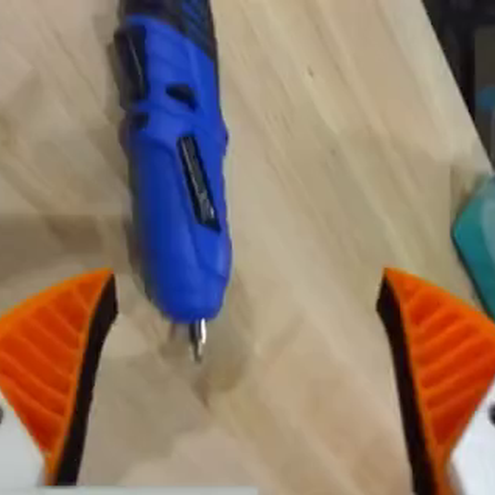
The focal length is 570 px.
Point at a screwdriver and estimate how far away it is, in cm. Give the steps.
Pixel: (175, 137)
Edges: (132, 183), (222, 175)
Size in the image = sqrt((222 - 132)^2 + (183 - 175)^2) = 90 px
Real size: about 2.9 cm
Distance from the camera = focal length * real size / size in the image = 570 * 2.9 / 90 = 18.4 cm
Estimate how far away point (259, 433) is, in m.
0.261
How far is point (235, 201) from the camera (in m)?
0.212
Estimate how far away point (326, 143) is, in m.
0.224
